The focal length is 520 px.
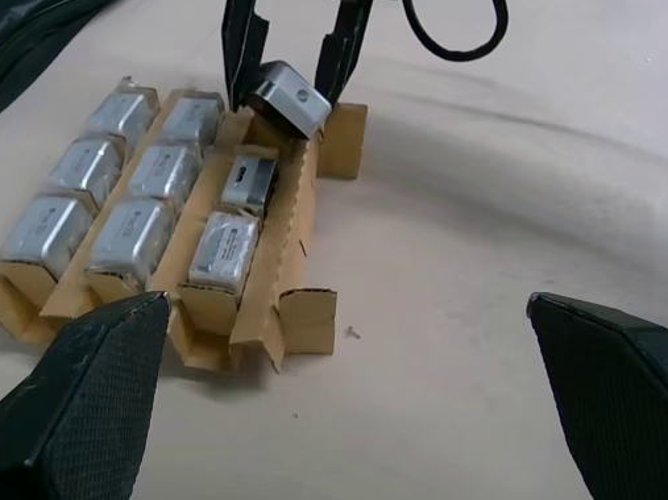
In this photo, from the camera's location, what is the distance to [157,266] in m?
0.234

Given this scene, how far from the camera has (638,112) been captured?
15.50 inches

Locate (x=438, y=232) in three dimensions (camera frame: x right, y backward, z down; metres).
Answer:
(0.060, -0.304, -0.010)

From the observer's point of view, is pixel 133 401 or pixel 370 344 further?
pixel 370 344

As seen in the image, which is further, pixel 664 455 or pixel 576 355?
pixel 576 355

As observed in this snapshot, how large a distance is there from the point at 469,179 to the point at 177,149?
181 mm

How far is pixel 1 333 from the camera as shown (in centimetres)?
24.6

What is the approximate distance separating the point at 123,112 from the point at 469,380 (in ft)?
0.786

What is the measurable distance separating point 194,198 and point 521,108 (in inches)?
10.13

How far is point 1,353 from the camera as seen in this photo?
0.239m

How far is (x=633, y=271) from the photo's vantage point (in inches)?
11.46

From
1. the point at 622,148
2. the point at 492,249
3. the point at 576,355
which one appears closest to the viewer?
the point at 576,355

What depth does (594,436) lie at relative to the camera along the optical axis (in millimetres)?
81

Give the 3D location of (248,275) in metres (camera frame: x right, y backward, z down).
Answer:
(-0.038, -0.230, 0.012)

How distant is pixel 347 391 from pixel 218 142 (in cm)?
15.6

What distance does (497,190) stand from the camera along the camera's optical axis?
33.0cm

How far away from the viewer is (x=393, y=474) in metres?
0.210

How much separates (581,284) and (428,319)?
3.47 inches

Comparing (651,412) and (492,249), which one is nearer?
(651,412)

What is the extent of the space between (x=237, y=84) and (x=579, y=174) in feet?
0.738

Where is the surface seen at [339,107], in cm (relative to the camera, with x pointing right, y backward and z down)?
(0.3, -30.3, -8.3)

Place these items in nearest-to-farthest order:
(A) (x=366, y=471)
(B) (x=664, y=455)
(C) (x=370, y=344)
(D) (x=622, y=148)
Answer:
(B) (x=664, y=455), (A) (x=366, y=471), (C) (x=370, y=344), (D) (x=622, y=148)

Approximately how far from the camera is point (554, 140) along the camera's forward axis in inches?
14.47
